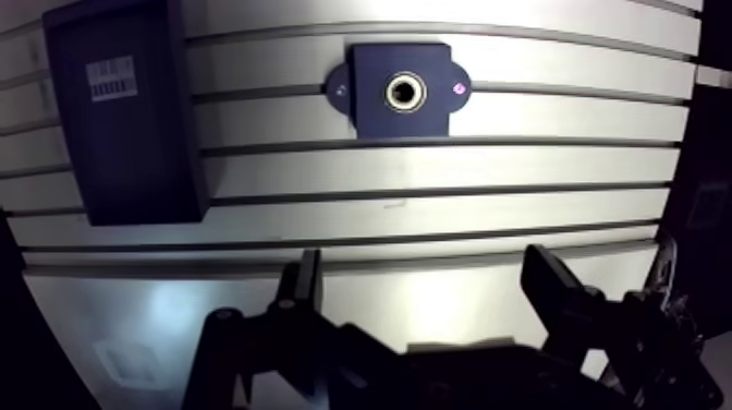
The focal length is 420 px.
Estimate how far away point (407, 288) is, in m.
0.427
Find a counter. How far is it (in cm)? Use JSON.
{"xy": [436, 175], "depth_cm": 37.4}
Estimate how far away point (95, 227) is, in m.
0.391
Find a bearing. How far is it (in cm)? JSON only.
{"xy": [405, 91], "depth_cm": 31.5}
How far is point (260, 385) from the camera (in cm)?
51.2
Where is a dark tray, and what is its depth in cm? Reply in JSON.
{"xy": [136, 164], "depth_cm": 35.2}
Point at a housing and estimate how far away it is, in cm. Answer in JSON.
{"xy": [368, 92], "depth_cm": 31.2}
